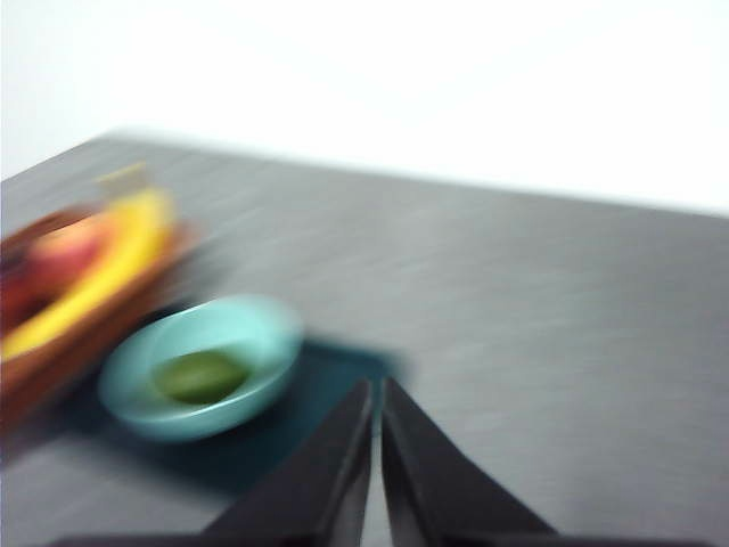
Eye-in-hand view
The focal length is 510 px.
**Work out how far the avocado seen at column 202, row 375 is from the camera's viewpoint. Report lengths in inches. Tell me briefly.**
Somewhere near 15.1 in.

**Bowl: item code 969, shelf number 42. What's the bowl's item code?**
969

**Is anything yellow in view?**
Yes, there is something yellow on the left.

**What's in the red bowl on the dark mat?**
The bowl is actually light teal; it holds a green object.

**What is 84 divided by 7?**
84 divided by 7 is 12.

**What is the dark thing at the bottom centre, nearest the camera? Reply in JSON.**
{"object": "gripper"}

